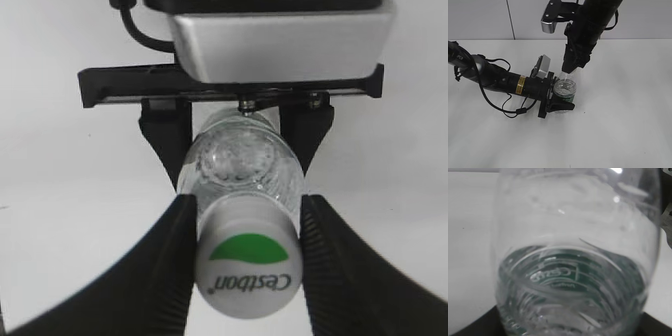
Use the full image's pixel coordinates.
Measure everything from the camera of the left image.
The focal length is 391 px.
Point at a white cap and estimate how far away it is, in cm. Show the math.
Pixel: (249, 274)
Edge pixels: (249, 194), (249, 317)
Size in the image = 317 - 194 = 123 px
Actual size ≈ 3.3 cm
Depth = focal length × actual size / size in the image = 391 × 3.3 / 123 = 10.5 cm
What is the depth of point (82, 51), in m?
0.28
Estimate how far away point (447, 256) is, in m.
0.29
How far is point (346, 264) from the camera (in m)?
0.08
